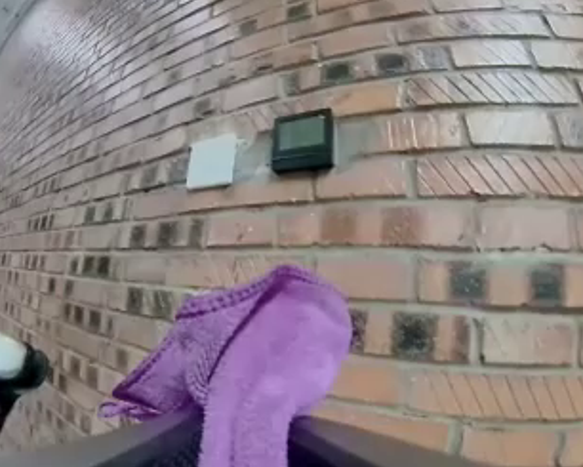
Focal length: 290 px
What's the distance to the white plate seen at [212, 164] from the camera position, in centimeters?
46.2 centimeters
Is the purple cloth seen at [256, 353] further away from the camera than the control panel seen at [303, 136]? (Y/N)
N
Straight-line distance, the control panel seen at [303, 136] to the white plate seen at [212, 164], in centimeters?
16.0 centimeters
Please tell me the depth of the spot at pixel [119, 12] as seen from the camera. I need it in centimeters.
82.7 centimeters
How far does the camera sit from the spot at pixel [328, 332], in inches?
4.2 inches
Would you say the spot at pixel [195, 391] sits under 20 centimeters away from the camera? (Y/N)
Y
